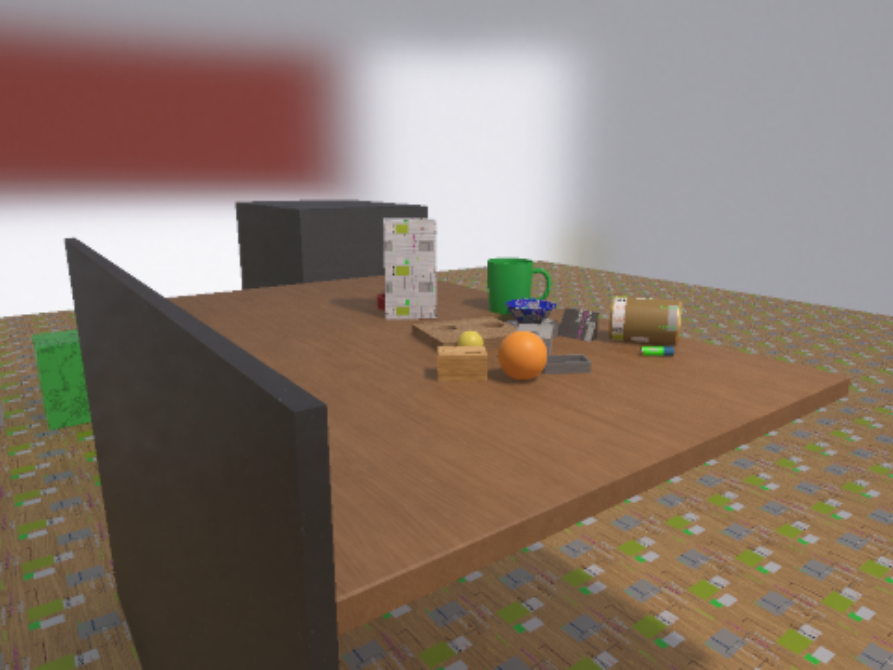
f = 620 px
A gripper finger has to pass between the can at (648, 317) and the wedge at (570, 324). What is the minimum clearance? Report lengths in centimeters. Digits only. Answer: 2.0
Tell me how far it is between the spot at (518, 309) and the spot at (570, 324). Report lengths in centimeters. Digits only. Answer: 11.1
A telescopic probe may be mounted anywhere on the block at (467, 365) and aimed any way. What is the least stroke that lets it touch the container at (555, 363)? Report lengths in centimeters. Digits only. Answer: 8.2
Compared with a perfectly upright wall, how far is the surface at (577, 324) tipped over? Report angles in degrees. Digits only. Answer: 27
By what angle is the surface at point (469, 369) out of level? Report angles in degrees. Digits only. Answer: 90
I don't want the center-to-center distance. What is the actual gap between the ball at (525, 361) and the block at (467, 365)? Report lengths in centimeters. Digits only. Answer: 1.6
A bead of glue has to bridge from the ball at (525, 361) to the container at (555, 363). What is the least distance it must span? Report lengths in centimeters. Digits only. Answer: 1.0
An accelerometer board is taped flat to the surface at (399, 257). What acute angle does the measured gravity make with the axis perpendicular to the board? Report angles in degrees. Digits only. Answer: 90
